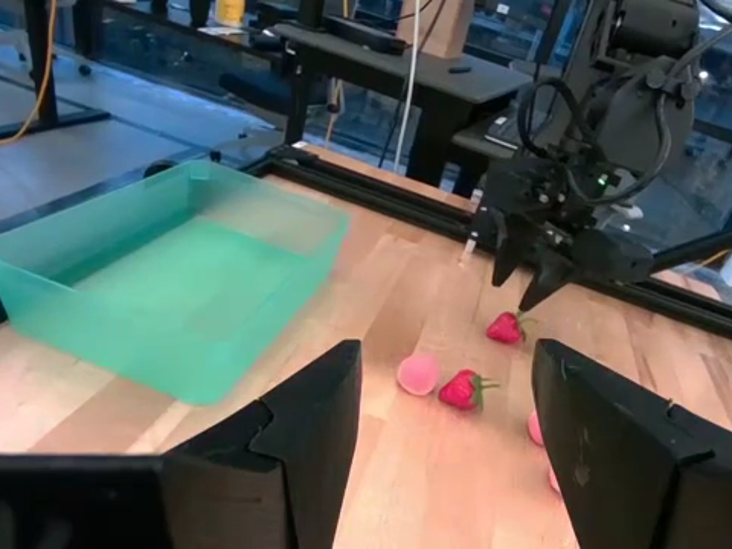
nearest pick (point (447, 48), the tray near (157, 275)): tray near (157, 275)
point (662, 468) vs the strawberry near (505, 327) farther: strawberry near (505, 327)
range offset point (468, 70) behind point (583, 412) (cm): 101.8
distance from camera to point (526, 209) (cm): 41.3
point (256, 324) distance from viewpoint (cm): 36.8
point (667, 423) distance from viewpoint (cm): 6.5
